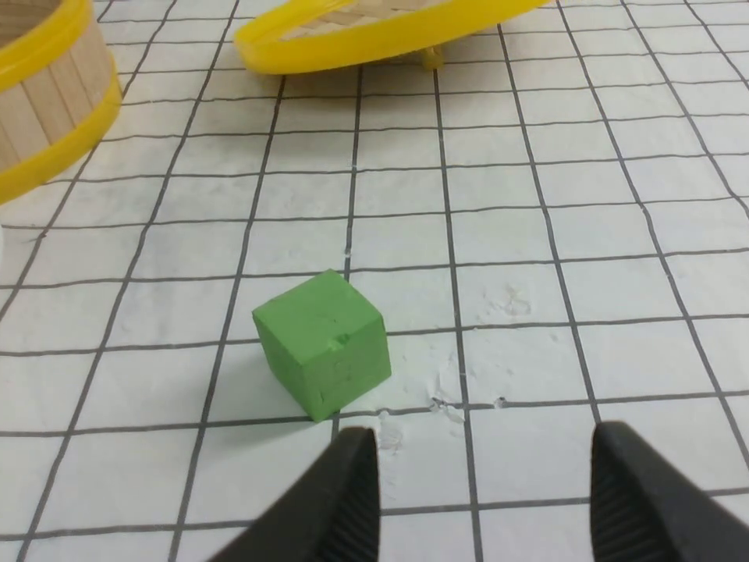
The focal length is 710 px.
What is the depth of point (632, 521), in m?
0.095
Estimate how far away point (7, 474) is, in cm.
24.5
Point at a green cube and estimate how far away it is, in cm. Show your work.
Position in the image: (322, 343)
Opposite edges: (291, 288), (360, 395)
Size in pixels = sqrt((360 - 291)^2 + (395 - 288)^2) = 127 px
Real size ≈ 4.6 cm
Depth = focal length * real size / size in pixels = 710 * 4.6 / 127 = 25.7 cm
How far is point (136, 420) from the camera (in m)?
0.261
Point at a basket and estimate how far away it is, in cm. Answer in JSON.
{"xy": [18, 118], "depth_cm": 34.6}
